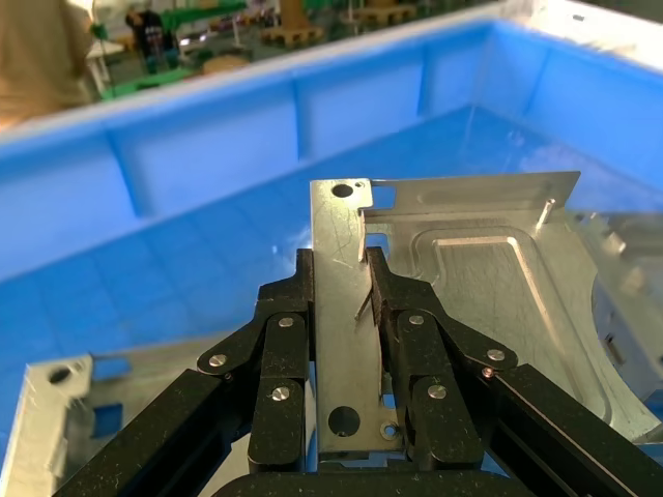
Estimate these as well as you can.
How far from the camera would you say the point at (x=128, y=280) is in centimeters? Use a full sentence.
Answer:
The camera is separated from the point at (x=128, y=280) by 25.1 centimeters.
Which is the more distant of the point at (x=646, y=122) and the point at (x=102, y=202)? Use a full sentence.
Answer:
Ranking the point at (x=646, y=122) and the point at (x=102, y=202) by depth, the farther comes out as the point at (x=646, y=122).
Identify the one closer to the camera: the point at (x=45, y=330) or the point at (x=657, y=390). Use a full sentence.
Answer:
Checking the point at (x=45, y=330) against the point at (x=657, y=390), the one with less depth is the point at (x=657, y=390).
Let me know the depth of the point at (x=11, y=194). (Unit: centimeters) Use a full sentence.
Answer:
The estimated depth of the point at (x=11, y=194) from the camera is 22.8 centimeters.
Estimate the camera's range to the point at (x=50, y=189). (Unit: centimeters) Use a full sentence.
Answer:
From the lens, the point at (x=50, y=189) is about 23.8 centimeters away.
